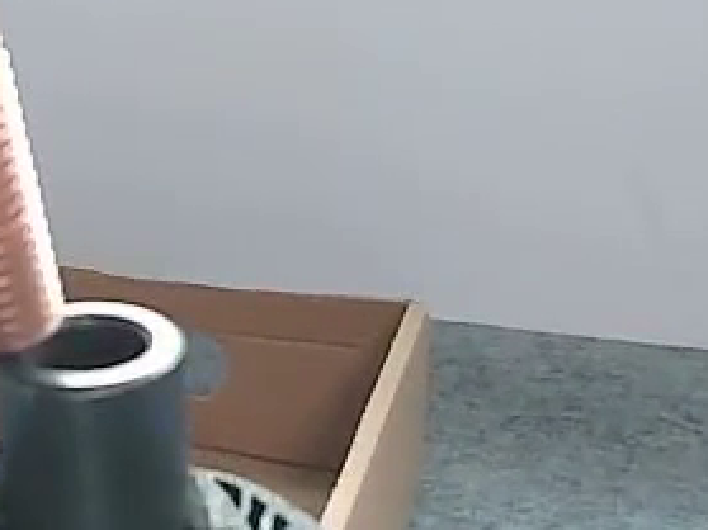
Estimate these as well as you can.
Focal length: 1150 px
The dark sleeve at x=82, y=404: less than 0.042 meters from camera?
No

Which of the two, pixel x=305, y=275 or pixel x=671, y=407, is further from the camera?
Pixel x=305, y=275

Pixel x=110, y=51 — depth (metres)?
0.47 meters

